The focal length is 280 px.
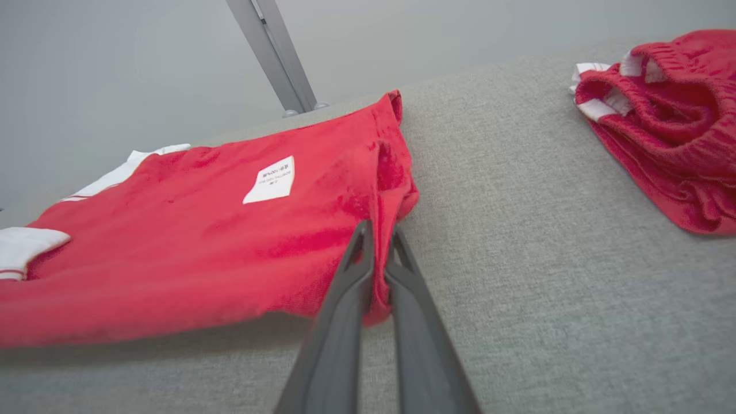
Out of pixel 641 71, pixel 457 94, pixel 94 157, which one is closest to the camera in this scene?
pixel 641 71

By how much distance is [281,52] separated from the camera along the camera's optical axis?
0.545m

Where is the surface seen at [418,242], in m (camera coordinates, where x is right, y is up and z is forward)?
(0.030, -0.021, 0.166)

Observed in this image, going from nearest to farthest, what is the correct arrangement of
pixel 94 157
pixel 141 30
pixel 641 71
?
1. pixel 641 71
2. pixel 141 30
3. pixel 94 157

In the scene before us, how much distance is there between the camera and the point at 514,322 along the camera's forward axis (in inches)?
5.07

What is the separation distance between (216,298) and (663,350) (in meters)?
0.196

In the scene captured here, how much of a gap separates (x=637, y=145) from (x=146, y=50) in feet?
2.410

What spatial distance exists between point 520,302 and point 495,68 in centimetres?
24.7

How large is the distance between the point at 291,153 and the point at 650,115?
9.75 inches

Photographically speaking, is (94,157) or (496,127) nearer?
(496,127)

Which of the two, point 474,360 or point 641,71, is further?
point 641,71

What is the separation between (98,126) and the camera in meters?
0.629

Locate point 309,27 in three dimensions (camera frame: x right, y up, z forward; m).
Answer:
(-0.106, 0.329, 0.514)

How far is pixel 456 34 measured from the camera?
1.745 ft

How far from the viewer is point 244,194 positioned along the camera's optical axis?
0.220 m

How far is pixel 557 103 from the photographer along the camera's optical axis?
222 millimetres

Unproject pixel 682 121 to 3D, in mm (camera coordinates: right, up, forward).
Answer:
(174, 47, 148)

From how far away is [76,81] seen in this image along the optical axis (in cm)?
55.3

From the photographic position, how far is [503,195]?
174mm

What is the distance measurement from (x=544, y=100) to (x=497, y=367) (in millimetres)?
208

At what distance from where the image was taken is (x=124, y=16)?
0.481m

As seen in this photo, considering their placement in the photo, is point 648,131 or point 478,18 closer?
point 648,131

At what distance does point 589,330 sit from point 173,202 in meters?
0.294
